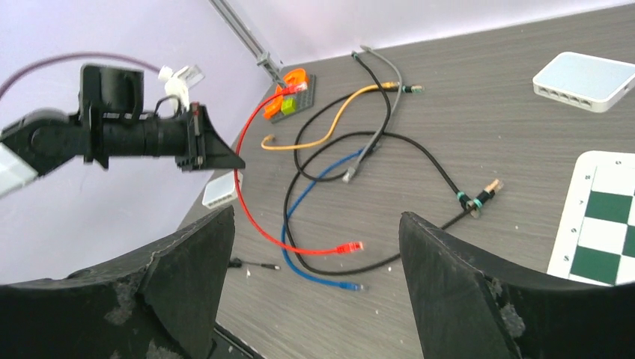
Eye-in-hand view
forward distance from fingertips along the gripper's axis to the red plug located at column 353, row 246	15.6cm
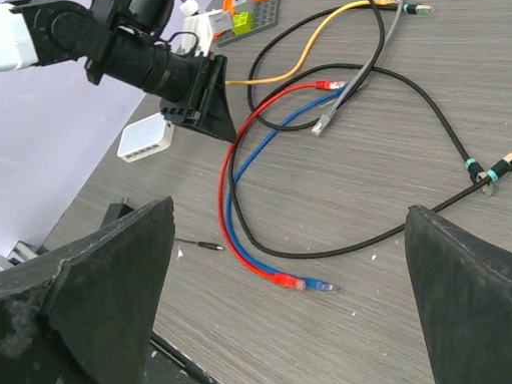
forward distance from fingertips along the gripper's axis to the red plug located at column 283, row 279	12.6cm
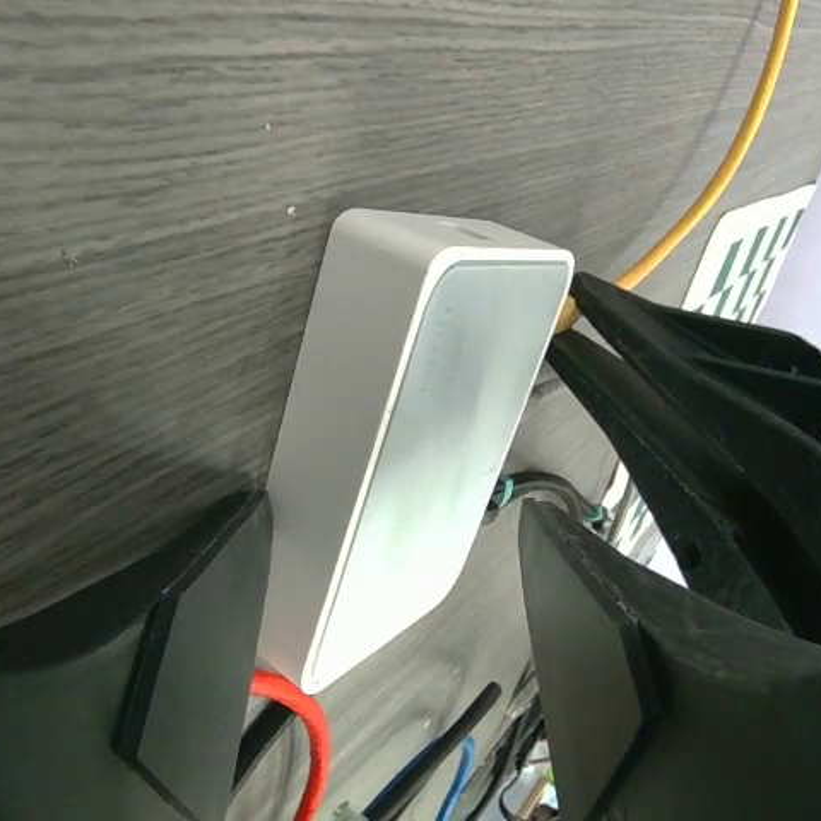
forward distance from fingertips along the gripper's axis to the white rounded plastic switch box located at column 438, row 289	1.6cm
